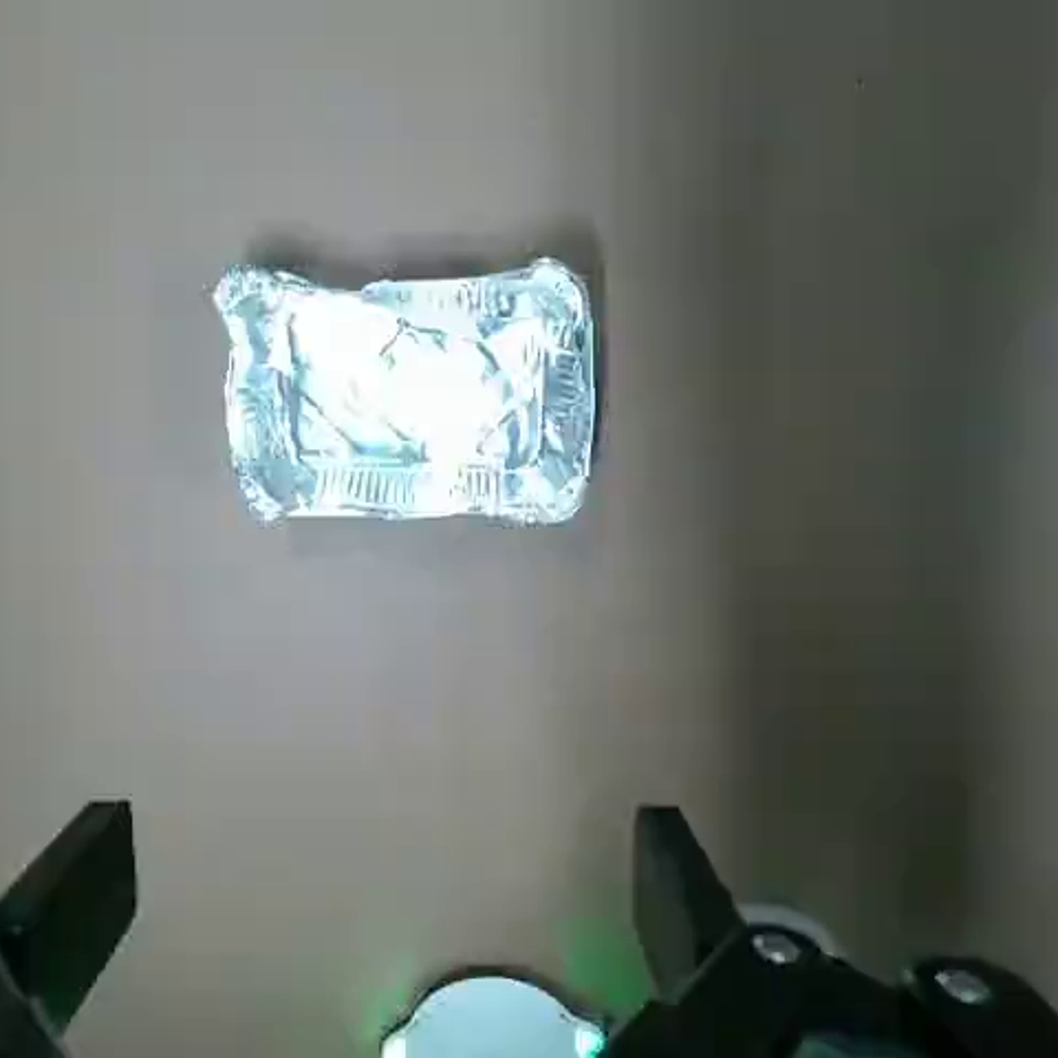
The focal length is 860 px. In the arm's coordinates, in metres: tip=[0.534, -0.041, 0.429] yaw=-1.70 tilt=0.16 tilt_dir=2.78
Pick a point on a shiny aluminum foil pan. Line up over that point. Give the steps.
Shiny aluminum foil pan: at (428, 397)
Where the gripper would land: (458, 435)
Error right in the picture ≈ -0.018 m
Error up in the picture ≈ 0.025 m
Picture right, in the arm's axes = (cos(yaw), sin(yaw)) = (cos(-1.70), sin(-1.70)) = (-0.129, -0.992)
Picture up, in the arm's axes = (-sin(yaw), cos(yaw)) = (0.992, -0.129)
Move = error right * picture right + error up * picture up = -0.018 * (-0.129, -0.992) + 0.025 * (0.992, -0.129) = (0.027, 0.015) m
Goal = tip + move = (0.534, -0.041) + (0.027, 0.015) = (0.561, -0.026) m
Distance to move = sqrt(0.027^2 + 0.015^2) = 0.031 m
Lined up before the move (within 0.02 m)? 0.031 >= 0.02, so no
